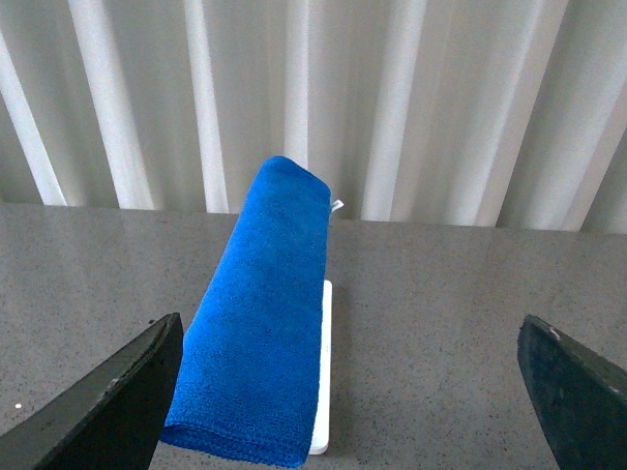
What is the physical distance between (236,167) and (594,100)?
0.556 m

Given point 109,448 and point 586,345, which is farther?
point 586,345

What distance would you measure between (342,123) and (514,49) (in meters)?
0.261

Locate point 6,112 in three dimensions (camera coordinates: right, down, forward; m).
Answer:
(-0.500, -0.200, 0.666)

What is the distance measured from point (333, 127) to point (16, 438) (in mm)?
630

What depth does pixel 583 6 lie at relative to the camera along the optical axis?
22.67 inches

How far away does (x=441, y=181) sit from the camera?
2.357ft

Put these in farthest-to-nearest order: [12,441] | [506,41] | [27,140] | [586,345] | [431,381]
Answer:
[27,140] → [506,41] → [586,345] → [431,381] → [12,441]

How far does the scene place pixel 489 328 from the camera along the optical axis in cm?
50.5

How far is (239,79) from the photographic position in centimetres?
61.7

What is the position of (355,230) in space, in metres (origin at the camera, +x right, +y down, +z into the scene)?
(0.071, -0.008, 0.707)

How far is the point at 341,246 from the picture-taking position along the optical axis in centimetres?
65.7

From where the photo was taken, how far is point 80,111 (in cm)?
66.6

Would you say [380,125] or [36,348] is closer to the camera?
[36,348]

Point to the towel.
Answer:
(258, 321)

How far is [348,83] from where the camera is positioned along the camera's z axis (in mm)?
625

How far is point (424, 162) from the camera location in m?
0.684

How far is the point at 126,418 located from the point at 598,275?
716 millimetres
